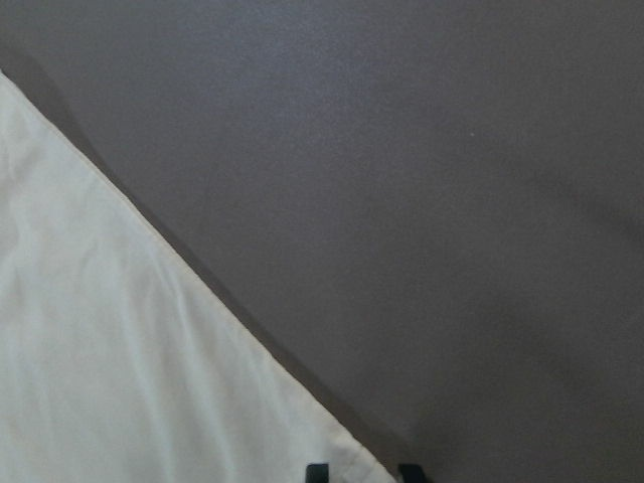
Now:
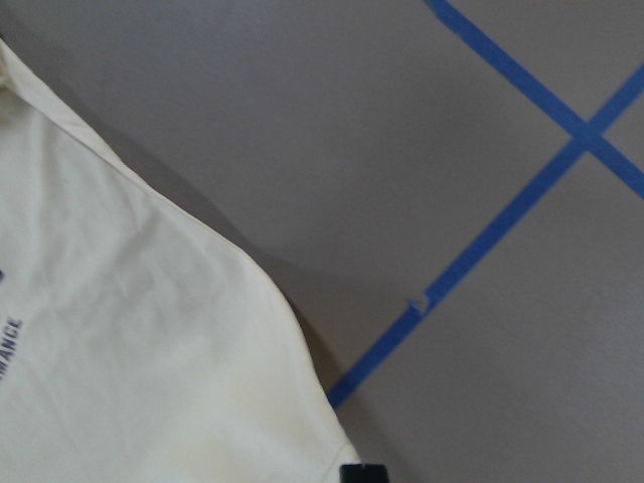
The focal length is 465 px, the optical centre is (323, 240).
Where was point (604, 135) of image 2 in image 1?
out of view
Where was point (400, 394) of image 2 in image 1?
out of view
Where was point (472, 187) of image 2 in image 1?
out of view
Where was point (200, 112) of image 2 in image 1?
[350, 204]
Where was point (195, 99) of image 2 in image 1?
[343, 184]
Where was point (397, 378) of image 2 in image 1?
out of view
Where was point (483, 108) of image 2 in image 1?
out of view
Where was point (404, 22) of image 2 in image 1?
out of view
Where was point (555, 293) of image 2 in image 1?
out of view
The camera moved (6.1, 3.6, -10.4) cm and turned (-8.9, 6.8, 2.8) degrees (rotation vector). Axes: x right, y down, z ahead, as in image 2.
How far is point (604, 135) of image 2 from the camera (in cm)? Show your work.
In image 1: out of view, so can't triangulate
Depth ≈ 24.1 cm
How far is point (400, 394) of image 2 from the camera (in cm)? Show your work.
In image 1: out of view, so can't triangulate
Depth ≈ 25.8 cm
